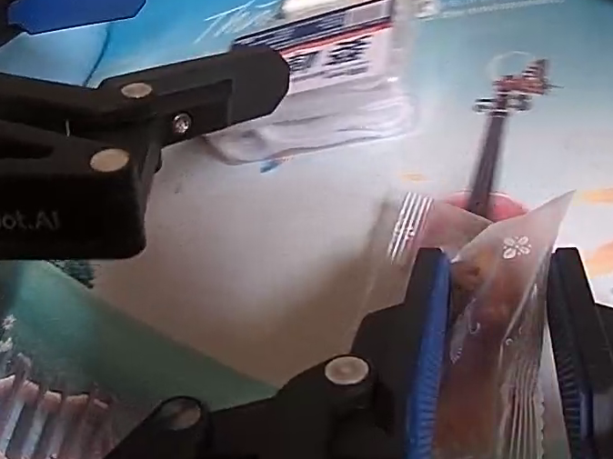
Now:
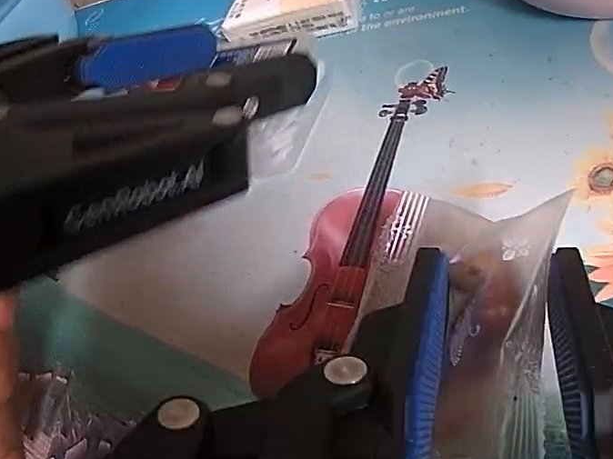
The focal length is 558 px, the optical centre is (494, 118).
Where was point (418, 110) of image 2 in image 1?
[521, 105]
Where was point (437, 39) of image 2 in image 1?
[530, 29]
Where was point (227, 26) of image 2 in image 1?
[289, 8]
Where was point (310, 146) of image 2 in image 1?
[399, 144]
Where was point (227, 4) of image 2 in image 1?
out of view
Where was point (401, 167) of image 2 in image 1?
[509, 168]
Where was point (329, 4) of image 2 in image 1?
out of view
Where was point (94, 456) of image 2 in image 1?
out of view
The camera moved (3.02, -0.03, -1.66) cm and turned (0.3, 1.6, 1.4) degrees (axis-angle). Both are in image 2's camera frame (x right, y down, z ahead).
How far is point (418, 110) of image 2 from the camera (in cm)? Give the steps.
Same point in image 1: (521, 105)
Lens distortion: small
Without the rotation = (521, 105) rotated by (-0.3, -1.6, -1.4) degrees = (505, 107)
Shift in x = 505 − 418 = 87 px
Pixels from centre = 505 − 494 = 11 px
Depth = (focal length × move right − pixels from centre × move ahead) / shift = (558 × 3.02 − 11 × (-1.66)) / 87 = (1685.16 − (-18.26)) / 87 = 1703.42 / 87 = 19.6 cm
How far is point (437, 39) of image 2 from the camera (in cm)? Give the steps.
Same point in image 1: (530, 29)
Lens distortion: small
Without the rotation = (530, 29) rotated by (-0.3, -1.6, -1.4) degrees = (512, 31)
Shift in x = 512 − 437 = 75 px
Pixels from centre = 512 − 494 = 18 px
Depth = (focal length × move right − pixels from centre × move ahead) / shift = (558 × 3.02 − 18 × (-1.66)) / 75 = (1685.16 − (-29.88)) / 75 = 1715.04 / 75 = 22.9 cm
